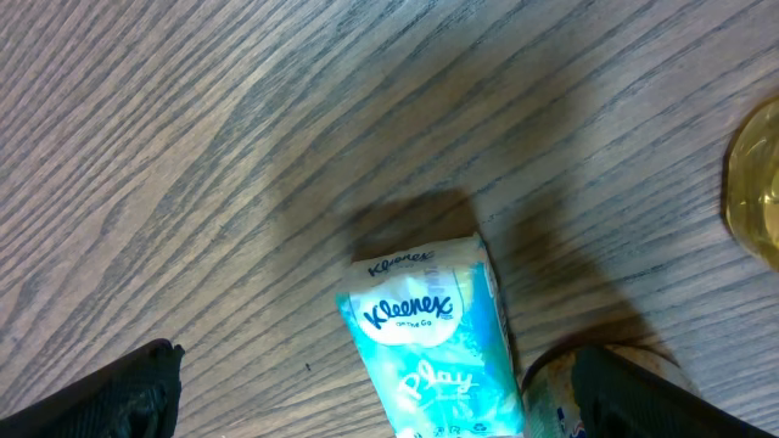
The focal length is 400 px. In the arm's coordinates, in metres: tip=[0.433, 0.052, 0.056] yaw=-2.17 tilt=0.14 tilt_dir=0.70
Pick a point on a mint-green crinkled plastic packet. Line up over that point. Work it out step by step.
Mint-green crinkled plastic packet: pixel (418, 298)
Going straight down, the gripper lands at: (401, 281)
Error right in the picture ≈ 0.006 m
Error up in the picture ≈ -0.005 m
Picture right, in the arm's axes = (cos(yaw), sin(yaw)) = (cos(-2.17), sin(-2.17)) = (-0.564, -0.826)
Picture up, in the arm's axes = (-sin(yaw), cos(yaw)) = (0.826, -0.564)
Move = error right * picture right + error up * picture up = 0.006 * (-0.564, -0.826) + (-0.005) * (0.826, -0.564) = (-0.008, -0.002) m
Goal = tip + move = (0.433, 0.052) + (-0.008, -0.002) = (0.425, 0.050) m
Length of the move = sqrt((-0.008)^2 + (-0.002)^2) = 0.008 m
Lined up to begin with (within 0.02 m)? 0.008 < 0.02, so yes
